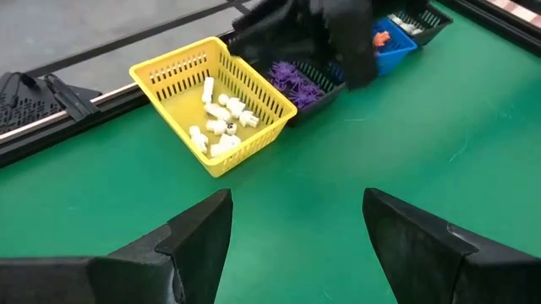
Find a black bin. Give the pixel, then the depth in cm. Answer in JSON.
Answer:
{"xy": [296, 80], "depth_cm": 37.7}

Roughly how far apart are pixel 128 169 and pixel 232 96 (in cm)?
14.7

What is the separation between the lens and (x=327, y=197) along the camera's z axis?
297mm

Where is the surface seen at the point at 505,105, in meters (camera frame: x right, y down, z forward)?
(0.372, -0.080, 0.431)

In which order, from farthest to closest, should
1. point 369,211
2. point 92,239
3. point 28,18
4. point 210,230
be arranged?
point 28,18
point 92,239
point 369,211
point 210,230

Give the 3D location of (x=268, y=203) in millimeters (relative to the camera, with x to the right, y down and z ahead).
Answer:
(-4, 51, 283)

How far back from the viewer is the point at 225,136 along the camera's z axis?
1.004 feet

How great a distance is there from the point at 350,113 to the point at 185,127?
21.5 cm

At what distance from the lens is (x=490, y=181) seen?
34.2 centimetres

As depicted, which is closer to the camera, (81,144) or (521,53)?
(81,144)

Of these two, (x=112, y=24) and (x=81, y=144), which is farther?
(x=112, y=24)

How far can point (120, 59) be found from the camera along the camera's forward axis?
147.4cm

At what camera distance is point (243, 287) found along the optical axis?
0.776 feet

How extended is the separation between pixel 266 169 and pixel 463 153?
268mm

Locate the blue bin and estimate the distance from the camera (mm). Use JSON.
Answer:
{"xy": [389, 38], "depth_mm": 408}

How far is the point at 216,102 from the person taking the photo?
1.118ft

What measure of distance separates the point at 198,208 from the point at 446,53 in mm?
564

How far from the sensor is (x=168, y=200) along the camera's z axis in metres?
0.27

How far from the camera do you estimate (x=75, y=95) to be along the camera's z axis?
0.29m
